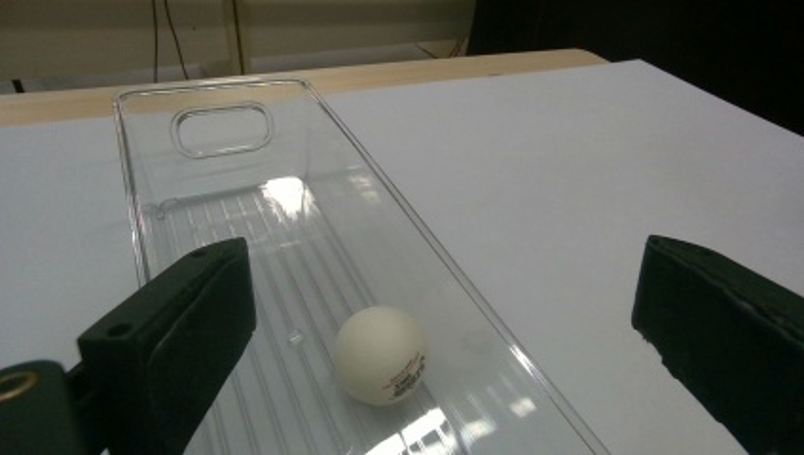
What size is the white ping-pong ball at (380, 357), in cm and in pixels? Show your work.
True span ≈ 3.9 cm
Endpoints: (380, 306), (380, 404)
Span in the image = 404 - 306 = 98 px
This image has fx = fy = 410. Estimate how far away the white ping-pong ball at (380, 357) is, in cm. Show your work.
Distance from the camera = focal length · true span / span in the image = 410 · 3.9 / 98 = 16.3 cm
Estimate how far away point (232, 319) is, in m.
0.08
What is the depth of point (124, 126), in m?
0.19
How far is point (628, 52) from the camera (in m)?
0.99
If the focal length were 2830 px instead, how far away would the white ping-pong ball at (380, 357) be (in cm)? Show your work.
Distance from the camera = focal length · true span / span in the image = 2830 · 3.9 / 98 = 112.6 cm
